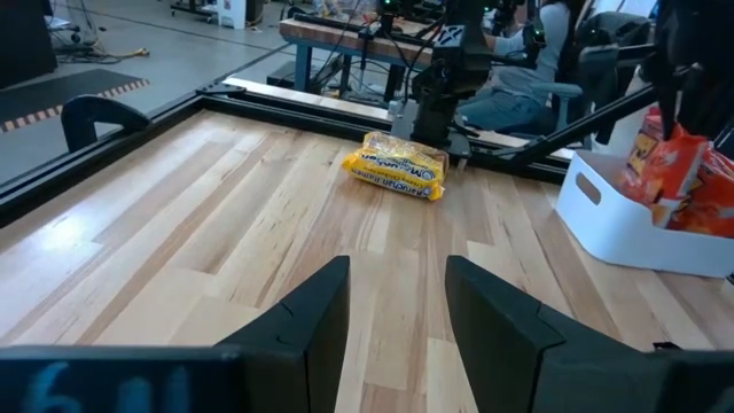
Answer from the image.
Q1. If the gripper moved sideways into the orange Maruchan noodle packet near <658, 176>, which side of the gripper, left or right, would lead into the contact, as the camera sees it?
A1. right

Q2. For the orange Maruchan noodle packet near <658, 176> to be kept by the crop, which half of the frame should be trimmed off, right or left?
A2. left

